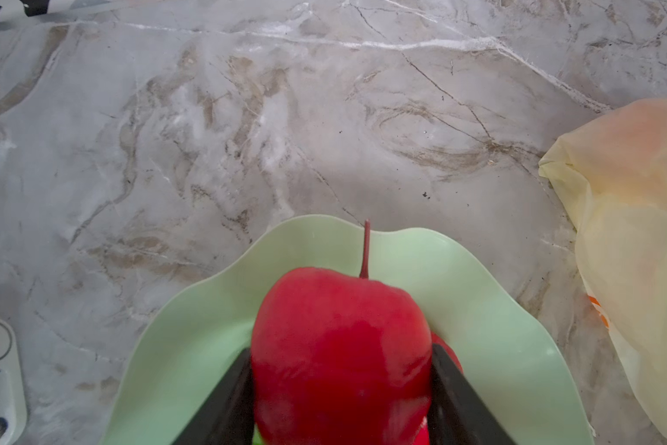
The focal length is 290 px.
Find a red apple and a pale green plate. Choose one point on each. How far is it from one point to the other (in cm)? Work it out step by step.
Red apple: pixel (341, 338), depth ≈ 7.2 cm
Pale green plate: pixel (197, 334), depth ≈ 13.6 cm
Gap across the image ≈ 7.2 cm
Depth gap = 13.6 − 7.2 = 6.4 cm
Total distance = √(gap across the image² + depth gap²) = √(7.2² + 6.4²) = 9.6 cm
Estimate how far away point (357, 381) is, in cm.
6.9
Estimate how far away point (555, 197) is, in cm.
23.7
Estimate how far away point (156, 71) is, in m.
0.23
